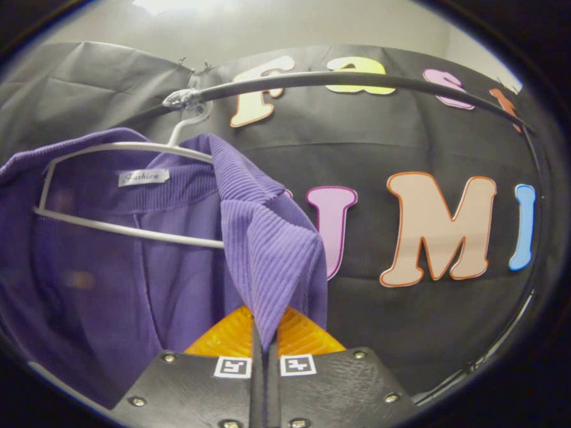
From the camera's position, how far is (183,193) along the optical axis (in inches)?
7.07

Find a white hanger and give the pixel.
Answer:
(128, 145)

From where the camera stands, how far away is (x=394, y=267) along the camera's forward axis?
41.8 cm

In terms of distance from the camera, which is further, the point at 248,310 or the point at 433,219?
the point at 433,219

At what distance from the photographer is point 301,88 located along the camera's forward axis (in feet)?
1.831

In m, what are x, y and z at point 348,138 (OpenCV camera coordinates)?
(0.170, -0.225, 0.491)

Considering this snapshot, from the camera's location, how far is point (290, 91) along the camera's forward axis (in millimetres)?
567

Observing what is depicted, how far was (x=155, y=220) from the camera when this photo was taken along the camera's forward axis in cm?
16.5

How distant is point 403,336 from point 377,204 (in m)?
0.407

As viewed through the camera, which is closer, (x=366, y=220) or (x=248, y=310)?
(x=248, y=310)

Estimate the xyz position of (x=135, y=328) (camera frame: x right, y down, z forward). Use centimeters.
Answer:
(-14.0, 12.7, 12.7)

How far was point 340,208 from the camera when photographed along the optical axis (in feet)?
1.552

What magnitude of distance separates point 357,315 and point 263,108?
73.1 centimetres

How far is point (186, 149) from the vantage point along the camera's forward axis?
0.577ft

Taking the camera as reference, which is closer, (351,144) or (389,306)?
(389,306)

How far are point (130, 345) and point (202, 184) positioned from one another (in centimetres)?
20.8

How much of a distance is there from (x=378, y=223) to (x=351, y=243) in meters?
0.083

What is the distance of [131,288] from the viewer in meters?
0.139
